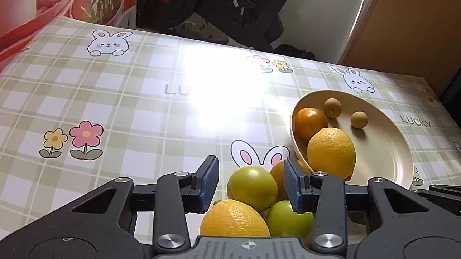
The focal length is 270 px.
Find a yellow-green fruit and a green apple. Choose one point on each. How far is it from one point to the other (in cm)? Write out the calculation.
Yellow-green fruit: at (251, 185), depth ≈ 22.3 cm
Green apple: at (283, 223), depth ≈ 20.6 cm
Difference across the image ≈ 3.9 cm
Depth difference = 22.3 − 20.6 = 1.7 cm
Total distance = √(difference across the image² + depth difference²) = √(3.9² + 1.7²) = 4.3 cm
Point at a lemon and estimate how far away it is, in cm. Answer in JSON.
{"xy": [230, 218], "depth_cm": 18.7}
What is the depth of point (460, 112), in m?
0.55
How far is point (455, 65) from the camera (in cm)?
55.4
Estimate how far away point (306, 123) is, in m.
0.31
